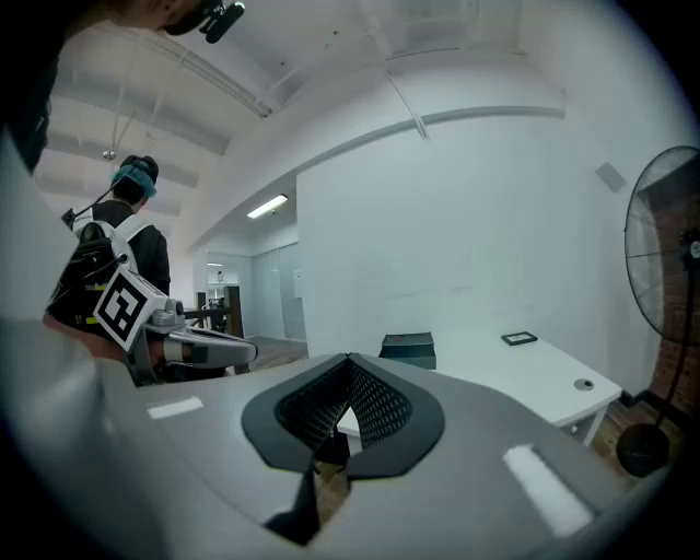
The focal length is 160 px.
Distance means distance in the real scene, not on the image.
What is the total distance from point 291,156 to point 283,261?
3179 millimetres

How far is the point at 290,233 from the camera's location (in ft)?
12.788

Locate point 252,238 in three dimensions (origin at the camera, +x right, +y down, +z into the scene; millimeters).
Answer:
(-3129, -1179, 4711)

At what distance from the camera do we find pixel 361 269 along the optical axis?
967 mm

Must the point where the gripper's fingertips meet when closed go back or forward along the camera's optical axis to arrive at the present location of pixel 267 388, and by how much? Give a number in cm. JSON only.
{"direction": "back", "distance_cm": 5.1}

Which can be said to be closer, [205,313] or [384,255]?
[384,255]

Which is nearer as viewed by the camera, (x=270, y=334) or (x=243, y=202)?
(x=243, y=202)

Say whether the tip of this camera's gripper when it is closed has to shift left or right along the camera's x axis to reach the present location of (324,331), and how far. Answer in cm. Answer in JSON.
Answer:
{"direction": "left", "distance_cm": 17.2}

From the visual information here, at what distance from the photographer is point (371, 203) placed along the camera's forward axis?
0.948 metres

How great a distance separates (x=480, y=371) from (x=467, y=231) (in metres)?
0.730

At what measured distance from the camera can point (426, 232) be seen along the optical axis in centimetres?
81.4

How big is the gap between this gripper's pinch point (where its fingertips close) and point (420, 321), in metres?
0.821

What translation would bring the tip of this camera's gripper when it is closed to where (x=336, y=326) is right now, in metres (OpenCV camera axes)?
(-0.088, 0.268, 0.920)

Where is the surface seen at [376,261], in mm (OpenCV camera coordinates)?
(145, -81, 928)

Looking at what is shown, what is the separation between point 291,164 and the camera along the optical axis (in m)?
1.207

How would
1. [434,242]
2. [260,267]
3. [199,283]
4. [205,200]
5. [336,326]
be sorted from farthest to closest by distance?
1. [260,267]
2. [199,283]
3. [205,200]
4. [336,326]
5. [434,242]

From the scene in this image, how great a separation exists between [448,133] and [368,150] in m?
0.537

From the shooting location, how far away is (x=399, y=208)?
2.870 feet

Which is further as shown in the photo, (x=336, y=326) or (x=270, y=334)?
(x=270, y=334)

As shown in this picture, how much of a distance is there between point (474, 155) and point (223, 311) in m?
2.565

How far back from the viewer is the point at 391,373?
76 mm

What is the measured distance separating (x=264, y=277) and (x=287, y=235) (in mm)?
1445

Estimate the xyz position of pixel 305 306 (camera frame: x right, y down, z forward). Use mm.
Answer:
(-322, 216, 1136)

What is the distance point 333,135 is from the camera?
40.97 inches

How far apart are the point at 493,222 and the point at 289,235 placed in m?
4.036

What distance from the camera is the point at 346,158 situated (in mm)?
1038

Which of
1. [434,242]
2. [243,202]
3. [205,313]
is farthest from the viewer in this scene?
[243,202]
